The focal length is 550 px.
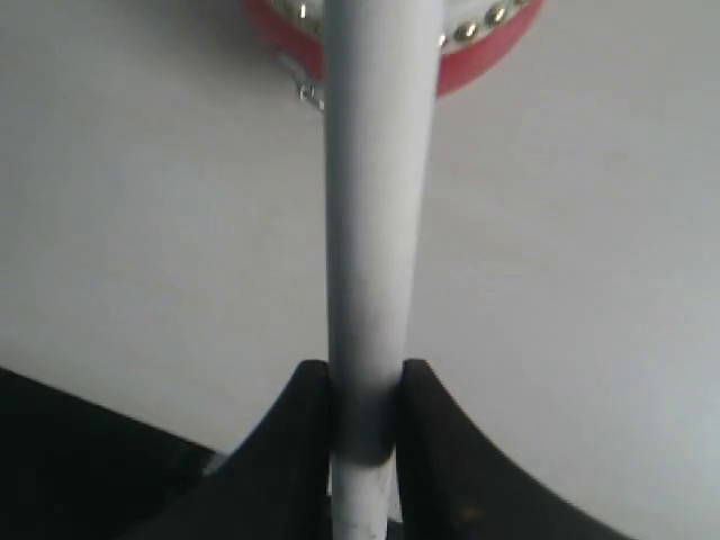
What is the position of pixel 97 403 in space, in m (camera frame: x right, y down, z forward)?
(-0.144, 0.085, 0.308)

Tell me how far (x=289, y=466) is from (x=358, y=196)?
0.129 feet

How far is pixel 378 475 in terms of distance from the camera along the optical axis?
0.383 ft

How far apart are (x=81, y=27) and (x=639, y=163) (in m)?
0.301

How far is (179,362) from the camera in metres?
0.306

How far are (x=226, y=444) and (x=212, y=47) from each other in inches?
8.46

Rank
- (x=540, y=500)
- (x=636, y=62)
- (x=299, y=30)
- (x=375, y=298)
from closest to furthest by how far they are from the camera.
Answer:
1. (x=540, y=500)
2. (x=375, y=298)
3. (x=299, y=30)
4. (x=636, y=62)

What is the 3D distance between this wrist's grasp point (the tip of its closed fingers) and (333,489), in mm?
20

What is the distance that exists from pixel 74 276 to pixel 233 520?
0.278 meters

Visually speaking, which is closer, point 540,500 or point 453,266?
point 540,500

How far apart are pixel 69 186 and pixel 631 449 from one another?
0.334 m

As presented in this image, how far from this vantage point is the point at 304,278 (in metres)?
0.301

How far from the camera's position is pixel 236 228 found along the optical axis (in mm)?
300

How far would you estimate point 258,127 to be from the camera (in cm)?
29.6

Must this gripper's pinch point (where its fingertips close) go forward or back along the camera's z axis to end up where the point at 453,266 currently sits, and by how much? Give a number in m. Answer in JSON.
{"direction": "forward", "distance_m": 0.177}

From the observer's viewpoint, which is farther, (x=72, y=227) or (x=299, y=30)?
(x=72, y=227)

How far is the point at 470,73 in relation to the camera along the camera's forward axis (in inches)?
8.67

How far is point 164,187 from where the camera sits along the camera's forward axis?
0.981 ft

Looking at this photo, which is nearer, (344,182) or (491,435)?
(344,182)

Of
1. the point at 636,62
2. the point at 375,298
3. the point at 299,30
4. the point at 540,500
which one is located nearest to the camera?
the point at 540,500

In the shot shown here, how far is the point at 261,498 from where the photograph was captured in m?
0.068

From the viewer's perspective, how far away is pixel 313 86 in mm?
234

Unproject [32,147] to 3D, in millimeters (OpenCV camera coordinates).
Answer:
(-174, -54, 299)

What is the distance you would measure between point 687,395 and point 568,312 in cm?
7.7

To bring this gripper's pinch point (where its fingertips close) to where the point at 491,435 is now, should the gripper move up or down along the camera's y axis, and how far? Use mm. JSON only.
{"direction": "down", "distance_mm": 68}

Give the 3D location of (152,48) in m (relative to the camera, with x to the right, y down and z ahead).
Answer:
(-0.109, -0.106, 0.295)

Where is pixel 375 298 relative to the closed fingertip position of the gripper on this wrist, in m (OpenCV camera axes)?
(0.001, -0.025, -0.027)
